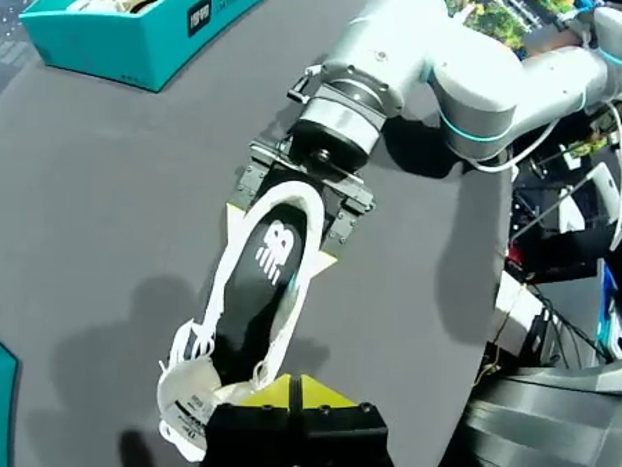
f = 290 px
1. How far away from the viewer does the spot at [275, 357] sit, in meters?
about 0.222 meters
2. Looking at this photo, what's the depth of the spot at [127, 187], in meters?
about 0.299 meters
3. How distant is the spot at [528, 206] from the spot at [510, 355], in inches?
about 57.3 inches
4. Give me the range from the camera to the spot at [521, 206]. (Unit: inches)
about 64.9 inches
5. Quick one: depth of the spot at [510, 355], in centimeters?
about 67.1 centimeters
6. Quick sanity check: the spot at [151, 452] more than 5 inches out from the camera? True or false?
true
